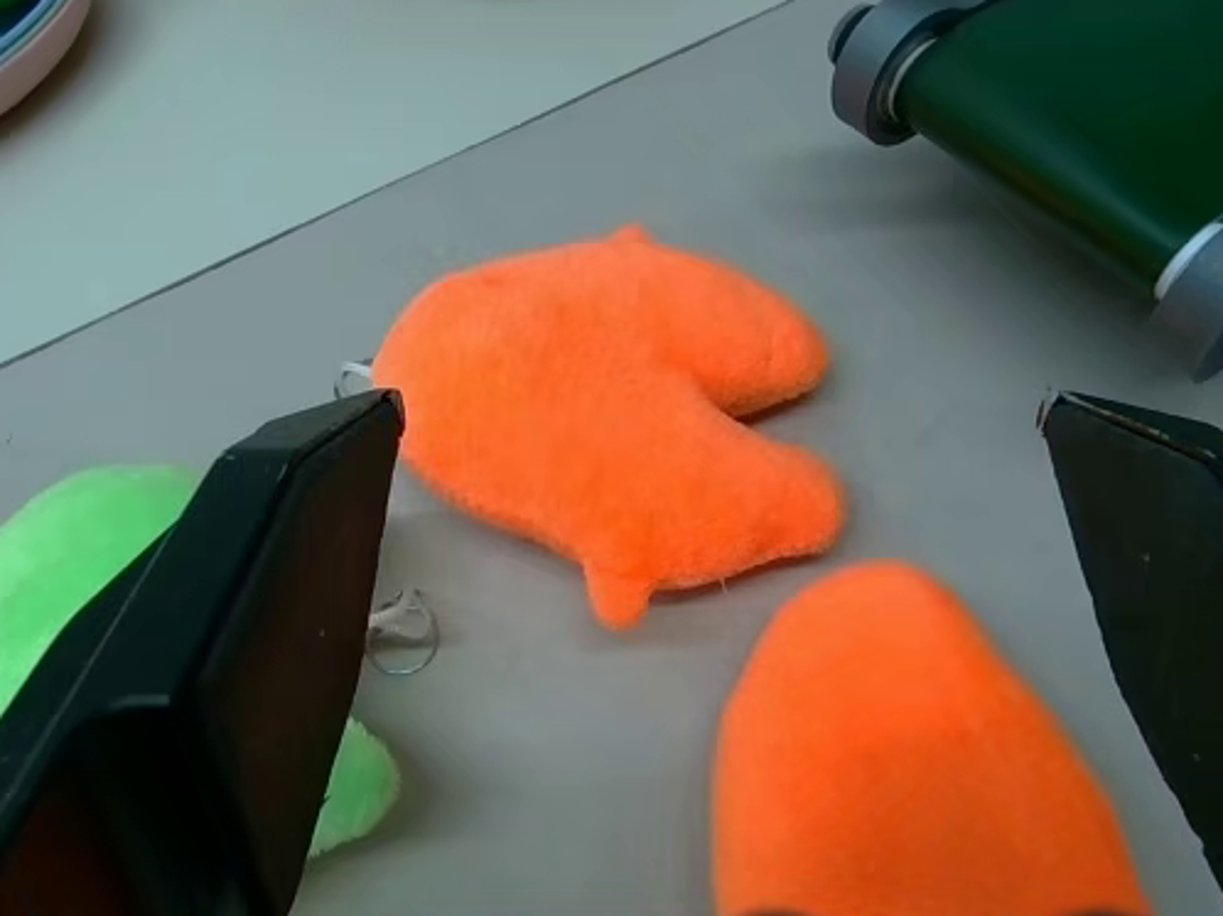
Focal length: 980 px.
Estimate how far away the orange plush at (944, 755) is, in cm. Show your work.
Physical size ≈ 6.3 cm
Edges: (715, 755), (1079, 755)
Size in pixels = 1079 − 715 = 364 px
Depth = focal length × physical size / size in pixels = 980 × 6.3 / 364 = 17.0 cm
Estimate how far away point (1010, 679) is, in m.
0.179
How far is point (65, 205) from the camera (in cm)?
32.8
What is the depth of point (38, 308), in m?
0.299
